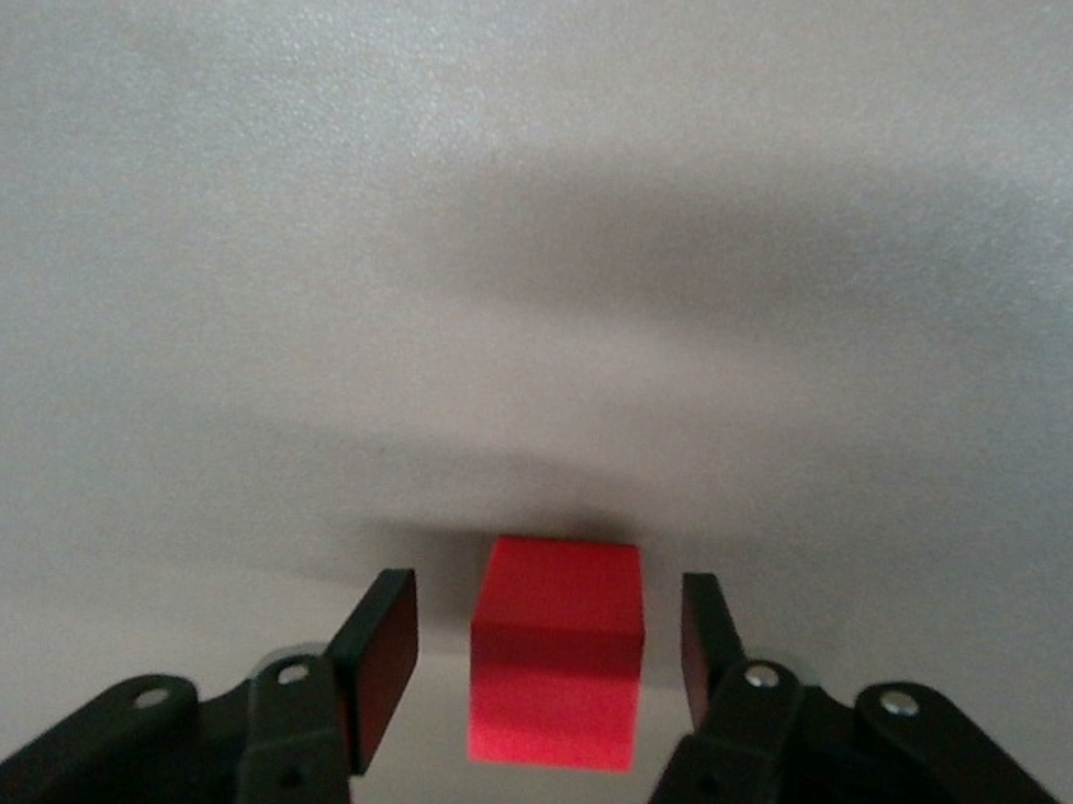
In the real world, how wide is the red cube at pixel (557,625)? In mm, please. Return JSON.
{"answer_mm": 32}
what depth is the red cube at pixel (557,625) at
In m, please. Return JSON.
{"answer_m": 0.139}
